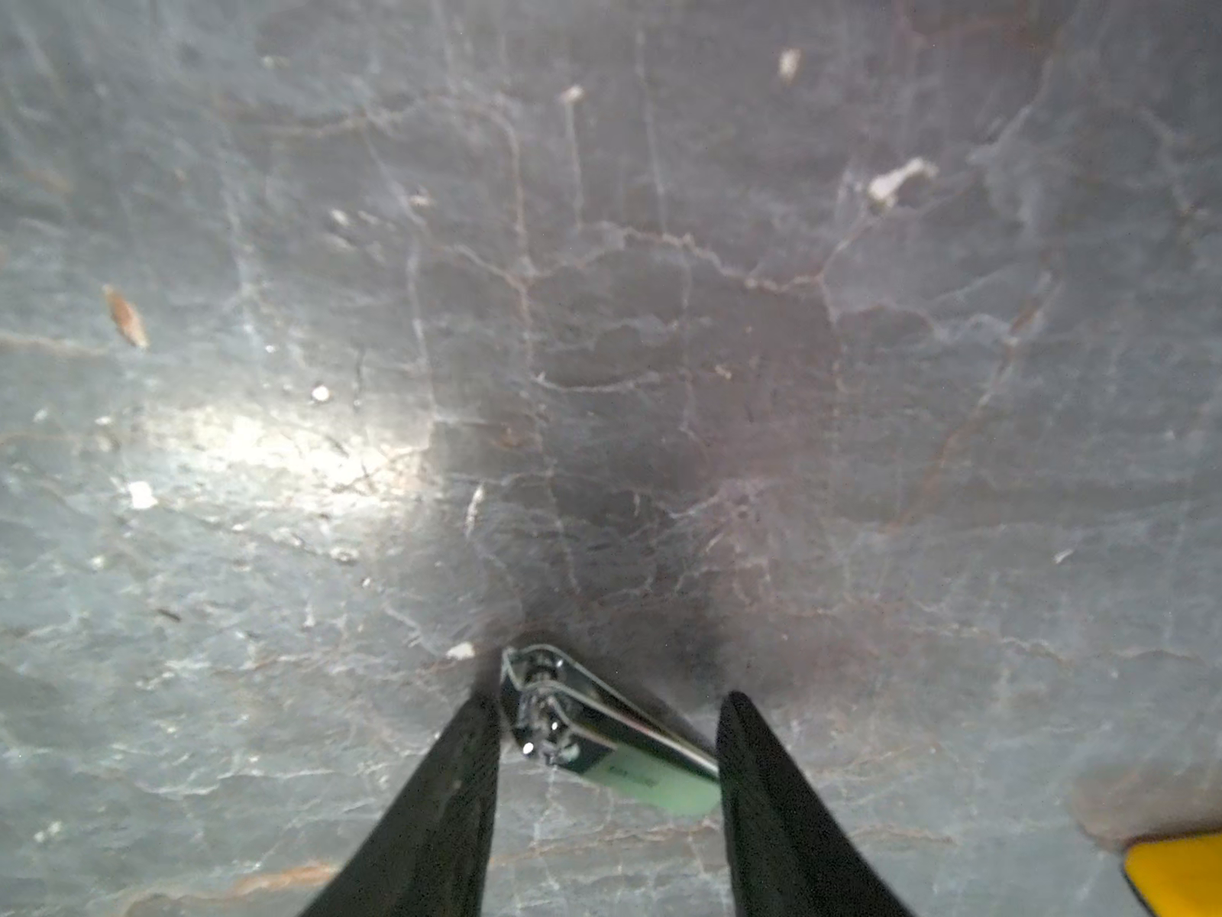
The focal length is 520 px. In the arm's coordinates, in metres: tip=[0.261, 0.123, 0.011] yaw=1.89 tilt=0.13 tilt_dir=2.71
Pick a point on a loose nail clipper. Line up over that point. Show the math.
Loose nail clipper: pixel (605, 752)
Spot straight below the gripper: (614, 740)
Error right in the picture ≈ -0.001 m
Error up in the picture ≈ -0.001 m
Picture right, in the arm's axes = (cos(yaw), sin(yaw)) = (cos(1.89), sin(1.89)) = (-0.314, 0.949)
Picture up, in the arm's axes = (-sin(yaw), cos(yaw)) = (-0.949, -0.314)
Move = error right * picture right + error up * picture up = -0.001 * (-0.314, 0.949) + (-0.001) * (-0.949, -0.314) = (0.001, -0.001) m
Goal = tip + move = (0.261, 0.123) + (0.001, -0.001) = (0.262, 0.122) m
Distance to move = sqrt(0.001^2 + (-0.001)^2) = 0.001 m
Already lined up (within 0.02 m)? 0.001 < 0.02, so yes
